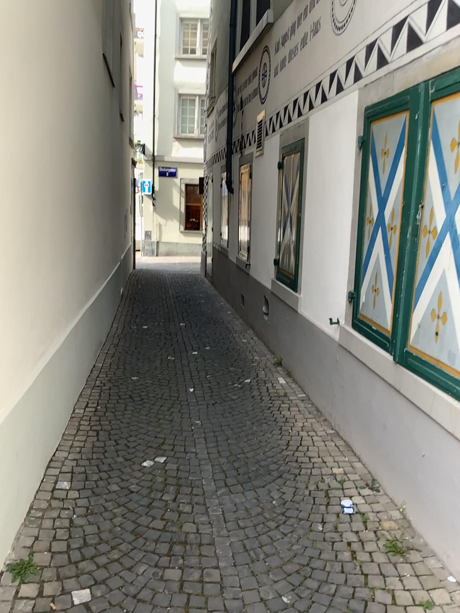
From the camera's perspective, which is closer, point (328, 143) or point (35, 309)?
point (35, 309)

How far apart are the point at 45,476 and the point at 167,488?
29.7 inches

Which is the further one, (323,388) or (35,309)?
(323,388)

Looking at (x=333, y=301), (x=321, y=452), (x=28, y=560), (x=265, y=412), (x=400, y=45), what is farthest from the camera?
(x=265, y=412)

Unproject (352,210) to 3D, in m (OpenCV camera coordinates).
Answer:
(0.87, -0.63, 3.61)

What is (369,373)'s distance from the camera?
3.33 m

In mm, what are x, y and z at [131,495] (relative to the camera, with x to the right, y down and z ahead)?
(-584, 1177, 3059)

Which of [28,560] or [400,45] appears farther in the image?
[400,45]

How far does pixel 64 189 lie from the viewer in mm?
3707

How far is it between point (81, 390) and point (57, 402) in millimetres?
1080

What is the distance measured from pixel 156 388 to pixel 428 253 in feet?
10.3

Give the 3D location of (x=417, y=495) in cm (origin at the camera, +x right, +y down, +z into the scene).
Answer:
(99, 103, 268)

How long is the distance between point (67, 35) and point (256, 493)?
3.42 meters

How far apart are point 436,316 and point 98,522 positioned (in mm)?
2092

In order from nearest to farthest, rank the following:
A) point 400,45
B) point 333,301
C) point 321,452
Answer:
1. point 400,45
2. point 321,452
3. point 333,301

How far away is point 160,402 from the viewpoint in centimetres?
465

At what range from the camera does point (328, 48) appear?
4160mm

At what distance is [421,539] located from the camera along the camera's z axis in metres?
2.62

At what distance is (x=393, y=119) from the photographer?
2977mm

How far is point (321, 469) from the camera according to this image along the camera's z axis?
342cm

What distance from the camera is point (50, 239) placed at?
10.9 feet

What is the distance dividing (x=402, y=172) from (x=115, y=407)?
3.02m

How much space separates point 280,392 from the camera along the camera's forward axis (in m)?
4.94
